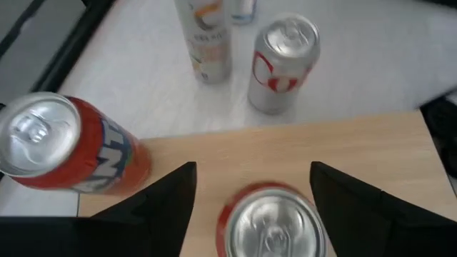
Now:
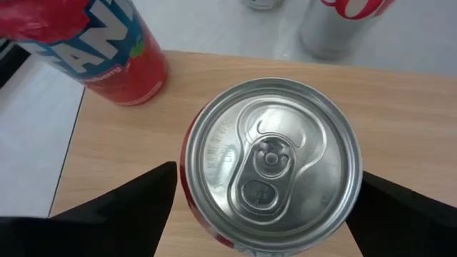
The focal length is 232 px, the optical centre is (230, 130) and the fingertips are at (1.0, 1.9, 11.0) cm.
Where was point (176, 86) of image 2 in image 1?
[159, 167]
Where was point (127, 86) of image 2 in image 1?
[125, 184]
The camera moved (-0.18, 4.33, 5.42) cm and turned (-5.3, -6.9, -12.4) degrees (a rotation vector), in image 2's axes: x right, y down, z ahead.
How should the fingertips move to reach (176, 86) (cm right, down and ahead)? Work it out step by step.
In image 1: (159, 167)
Lens distortion: small
Without the rotation = (159, 167) rotated by (5.3, 6.9, 12.4) degrees = (185, 132)
Disparity in y = 132 − 86 = 46 px
Pixels from centre = 132 − 130 = 2 px
Depth = (focal length × move down − pixels from centre × move ahead) / disparity = (232 × 4.33 − 2 × 5.42) / 46 = (1004.56 − 10.84) / 46 = 993.72 / 46 = 21.6 cm
Right of the camera ≈ -5.1 cm
Down from the camera ≈ -4.2 cm
Offset = (right, down, depth) − fingertips = (-5.1, -4.2, 21.6) − (1.0, 1.9, 11.0) = (-6.1, -6.1, 10.6) cm
Between the fingers? no
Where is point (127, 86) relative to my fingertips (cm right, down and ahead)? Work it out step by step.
In image 1: (125, 184)
Lens distortion: small
Without the rotation = (125, 184) rotated by (5.3, 6.9, 12.4) degrees = (152, 141)
Disparity in y = 141 − 86 = 55 px
Pixels from centre = 141 − 130 = 11 px
Depth = (focal length × move down − pixels from centre × move ahead) / disparity = (232 × 4.33 − 11 × 5.42) / 55 = (1004.56 − 59.62) / 55 = 944.94 / 55 = 17.2 cm
Right of the camera = (x − centre x) × depth / focal length = (127 − 230) × 17.2 / 232 = -7.6 cm
Down from the camera = (y − centre y) × depth / focal length = (86 − 130) × 17.2 / 232 = -3.3 cm
Offset = (right, down, depth) − fingertips = (-7.6, -3.3, 17.2) − (1.0, 1.9, 11.0) = (-8.6, -5.2, 6.2) cm
Between the fingers? no
